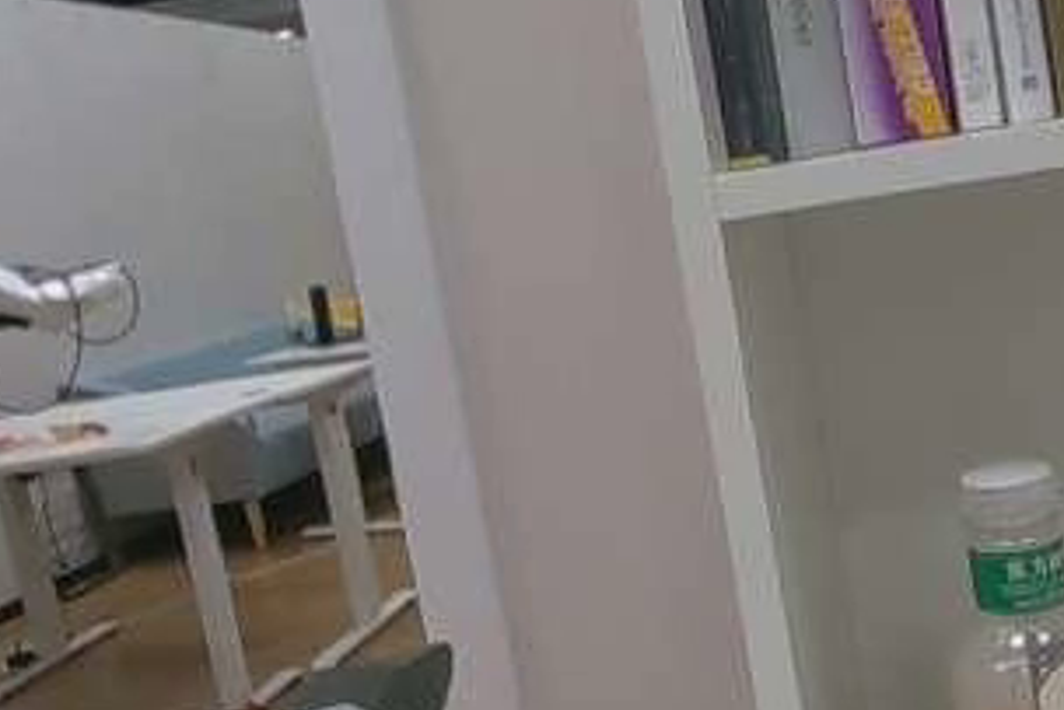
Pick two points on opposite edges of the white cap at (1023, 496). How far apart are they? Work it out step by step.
True size ≈ 4.1 cm
Opposite edges: (964, 496), (1062, 496)
Apparent size = 1062 - 964 = 98 px
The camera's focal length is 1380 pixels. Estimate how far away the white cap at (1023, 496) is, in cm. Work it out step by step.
Depth = focal length × true size / apparent size = 1380 × 4.1 / 98 = 57.7 cm
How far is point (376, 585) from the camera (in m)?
3.852
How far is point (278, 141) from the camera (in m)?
6.637
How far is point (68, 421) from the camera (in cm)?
348.9
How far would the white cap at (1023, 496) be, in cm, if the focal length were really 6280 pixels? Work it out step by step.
Depth = focal length × true size / apparent size = 6280 × 4.1 / 98 = 262.7 cm
